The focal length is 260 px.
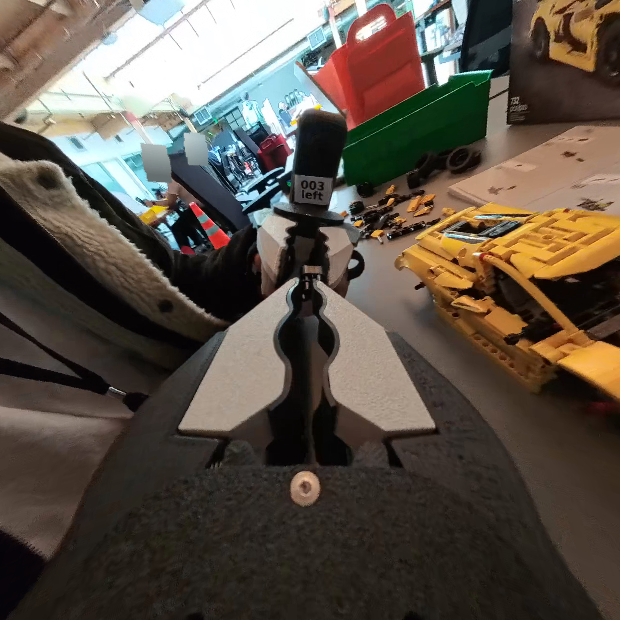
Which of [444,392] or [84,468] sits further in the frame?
[84,468]

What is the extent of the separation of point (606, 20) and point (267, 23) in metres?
6.36

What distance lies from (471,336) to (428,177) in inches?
16.33

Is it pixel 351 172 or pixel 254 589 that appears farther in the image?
pixel 351 172

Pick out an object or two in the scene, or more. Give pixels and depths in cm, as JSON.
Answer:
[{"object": "yellow car", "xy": [503, 268], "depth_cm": 17.4}, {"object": "black tyres", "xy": [463, 159], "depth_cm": 45.8}, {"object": "grey table", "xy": [517, 423], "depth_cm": 16.4}]

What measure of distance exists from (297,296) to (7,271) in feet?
0.86

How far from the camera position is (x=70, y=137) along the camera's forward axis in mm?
4833

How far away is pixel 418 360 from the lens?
0.275 ft

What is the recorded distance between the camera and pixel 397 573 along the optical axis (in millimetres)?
40

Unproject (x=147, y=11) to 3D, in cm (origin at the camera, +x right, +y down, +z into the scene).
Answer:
(-206.2, -377.9, 329.3)

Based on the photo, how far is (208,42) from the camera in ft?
15.13

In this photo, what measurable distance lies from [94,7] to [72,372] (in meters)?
5.70

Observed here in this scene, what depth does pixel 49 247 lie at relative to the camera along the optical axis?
0.740 feet

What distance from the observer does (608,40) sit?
0.33m

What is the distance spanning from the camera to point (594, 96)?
1.199 feet

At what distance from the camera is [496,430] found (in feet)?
0.55

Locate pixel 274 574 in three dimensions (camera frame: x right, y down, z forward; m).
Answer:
(-0.005, 0.041, 0.040)
